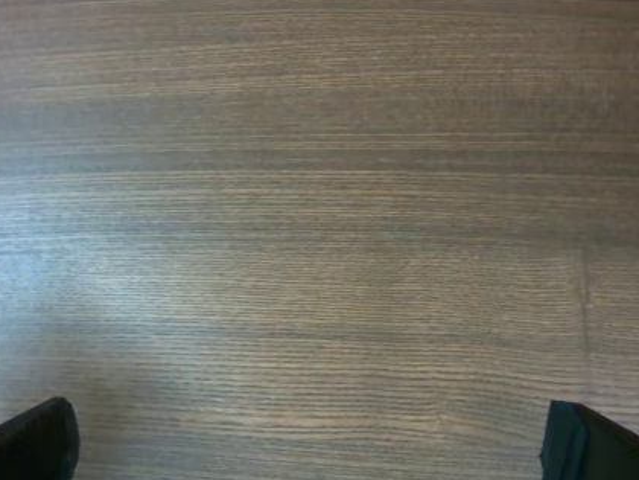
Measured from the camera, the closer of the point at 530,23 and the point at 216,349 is the point at 216,349.
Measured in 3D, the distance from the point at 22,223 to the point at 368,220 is 215 mm.
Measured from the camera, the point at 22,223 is 305 mm away.
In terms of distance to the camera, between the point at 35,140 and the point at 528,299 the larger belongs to the point at 35,140.
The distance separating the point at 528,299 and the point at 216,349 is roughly 171 mm.
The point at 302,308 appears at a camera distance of 274 mm.
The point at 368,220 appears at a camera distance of 286 mm.
